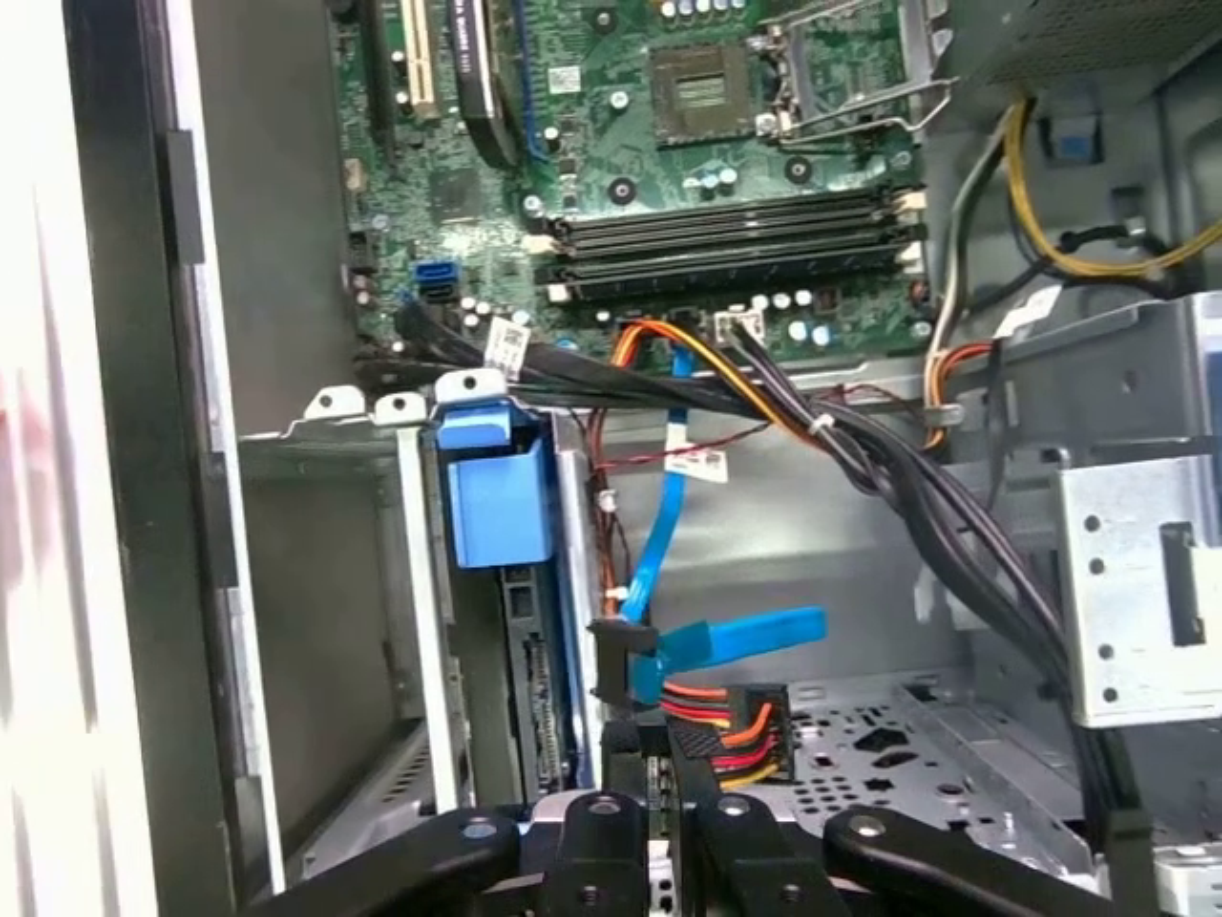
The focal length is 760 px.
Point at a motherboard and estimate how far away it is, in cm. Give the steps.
Location: (569, 167)
Opposite edges: (344, 181), (919, 181)
Apparent size = 919 - 344 = 575 px
Actual size ~ 24.5 cm
Distance = focal length * actual size / apparent size = 760 * 24.5 / 575 = 32.4 cm
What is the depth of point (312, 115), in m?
0.30
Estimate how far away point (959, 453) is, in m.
0.28
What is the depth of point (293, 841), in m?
0.20
